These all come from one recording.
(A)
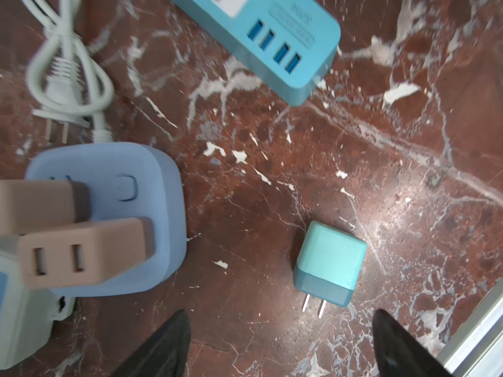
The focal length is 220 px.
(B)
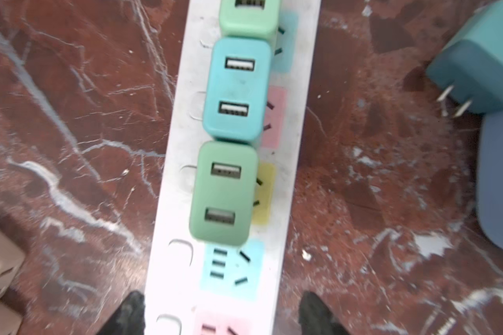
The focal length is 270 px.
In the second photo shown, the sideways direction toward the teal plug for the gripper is right.
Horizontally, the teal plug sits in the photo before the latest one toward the right.
